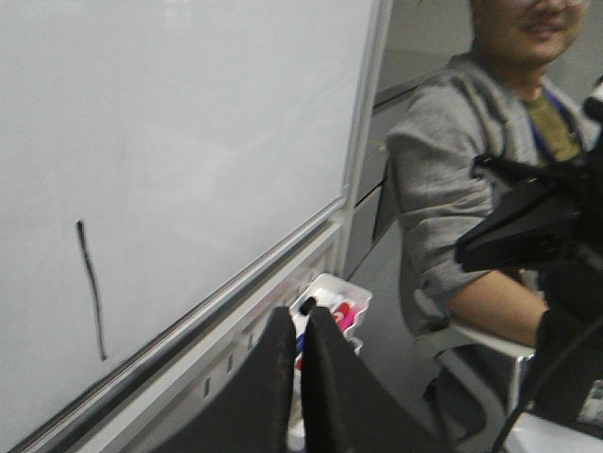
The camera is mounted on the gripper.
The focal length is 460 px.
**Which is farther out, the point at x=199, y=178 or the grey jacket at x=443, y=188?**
The grey jacket at x=443, y=188 is further.

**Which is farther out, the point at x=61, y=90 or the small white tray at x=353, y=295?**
The small white tray at x=353, y=295 is further.

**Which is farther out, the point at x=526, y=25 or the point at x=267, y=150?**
The point at x=526, y=25 is further.

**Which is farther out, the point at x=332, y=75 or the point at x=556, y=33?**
The point at x=556, y=33 is further.

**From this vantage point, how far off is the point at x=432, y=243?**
Its depth is about 67.0cm.

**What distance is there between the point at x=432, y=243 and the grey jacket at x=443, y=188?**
About 8.0cm, straight-line.

